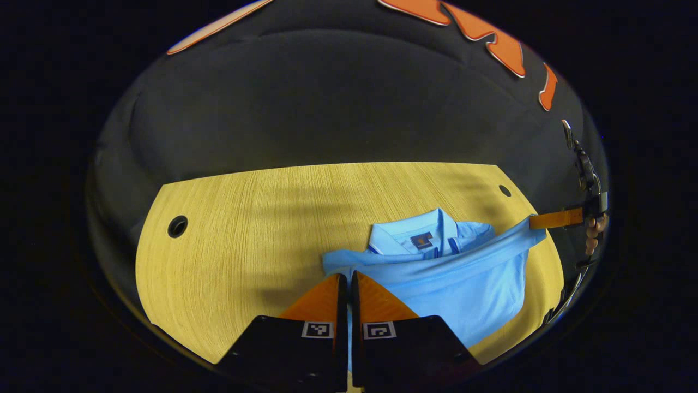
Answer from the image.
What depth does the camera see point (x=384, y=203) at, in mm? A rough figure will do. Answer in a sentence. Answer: Point (x=384, y=203) sits 306 millimetres from the camera.
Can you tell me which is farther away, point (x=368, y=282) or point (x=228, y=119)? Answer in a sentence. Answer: Of point (x=368, y=282) and point (x=228, y=119), the one sitting further away is point (x=228, y=119).
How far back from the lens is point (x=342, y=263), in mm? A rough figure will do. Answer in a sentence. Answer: Seen from the camera, point (x=342, y=263) lies at a depth of 208 millimetres.
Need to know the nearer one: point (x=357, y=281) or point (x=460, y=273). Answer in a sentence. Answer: Comparing point (x=357, y=281) and point (x=460, y=273), the smaller distance from the camera belongs to point (x=357, y=281).
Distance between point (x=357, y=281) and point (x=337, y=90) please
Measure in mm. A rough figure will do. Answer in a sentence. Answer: In the real scene, point (x=357, y=281) and point (x=337, y=90) are separated by 276 millimetres, point to point.
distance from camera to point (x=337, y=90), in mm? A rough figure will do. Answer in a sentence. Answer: The camera is separated from point (x=337, y=90) by 215 millimetres.
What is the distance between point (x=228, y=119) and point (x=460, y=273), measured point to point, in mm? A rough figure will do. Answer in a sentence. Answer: The distance separating point (x=228, y=119) and point (x=460, y=273) is roughly 454 millimetres.
